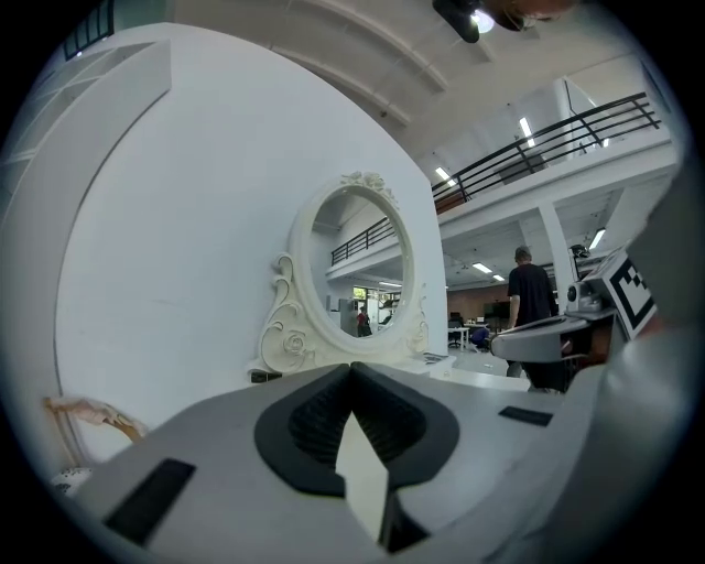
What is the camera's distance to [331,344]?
45.1cm

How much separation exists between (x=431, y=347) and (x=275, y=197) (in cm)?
86.7

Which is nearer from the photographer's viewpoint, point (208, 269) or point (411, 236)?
point (208, 269)

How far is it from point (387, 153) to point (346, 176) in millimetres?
533

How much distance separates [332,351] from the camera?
454 millimetres

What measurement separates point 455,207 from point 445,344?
272.4 cm

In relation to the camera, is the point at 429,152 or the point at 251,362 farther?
the point at 429,152

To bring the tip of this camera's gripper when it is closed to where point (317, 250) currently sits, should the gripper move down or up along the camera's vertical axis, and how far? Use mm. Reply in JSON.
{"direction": "up", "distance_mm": 144}

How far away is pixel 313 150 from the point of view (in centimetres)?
56.5

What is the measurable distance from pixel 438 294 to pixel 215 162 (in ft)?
3.706

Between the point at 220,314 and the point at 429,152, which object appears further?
the point at 429,152

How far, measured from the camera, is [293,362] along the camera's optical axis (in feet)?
1.277

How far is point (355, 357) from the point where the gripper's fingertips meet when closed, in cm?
42.4

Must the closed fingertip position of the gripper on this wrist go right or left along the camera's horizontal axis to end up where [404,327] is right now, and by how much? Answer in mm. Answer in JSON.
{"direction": "right", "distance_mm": 197}

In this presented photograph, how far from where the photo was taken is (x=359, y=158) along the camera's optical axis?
701mm

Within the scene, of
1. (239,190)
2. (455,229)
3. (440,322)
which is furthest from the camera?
(455,229)

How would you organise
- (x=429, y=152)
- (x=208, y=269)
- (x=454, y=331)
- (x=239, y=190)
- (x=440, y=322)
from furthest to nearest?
(x=454, y=331) → (x=429, y=152) → (x=440, y=322) → (x=239, y=190) → (x=208, y=269)

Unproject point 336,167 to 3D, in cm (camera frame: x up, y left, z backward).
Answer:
(46.4, 6.1, -61.1)

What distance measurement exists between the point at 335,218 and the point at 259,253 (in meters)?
0.286

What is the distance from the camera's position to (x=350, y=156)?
67.0 centimetres

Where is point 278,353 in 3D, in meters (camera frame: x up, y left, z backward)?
(-0.182, 0.181, -0.372)

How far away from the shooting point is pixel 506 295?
4411 millimetres

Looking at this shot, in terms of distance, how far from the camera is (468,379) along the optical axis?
527 millimetres

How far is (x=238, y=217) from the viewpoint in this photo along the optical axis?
39.9cm

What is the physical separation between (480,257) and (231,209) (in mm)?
4973

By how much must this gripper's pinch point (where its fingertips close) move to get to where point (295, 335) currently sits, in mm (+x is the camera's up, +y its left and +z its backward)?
(-88, 148, -286)

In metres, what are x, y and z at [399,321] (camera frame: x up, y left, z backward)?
(-0.160, -0.185, -0.615)
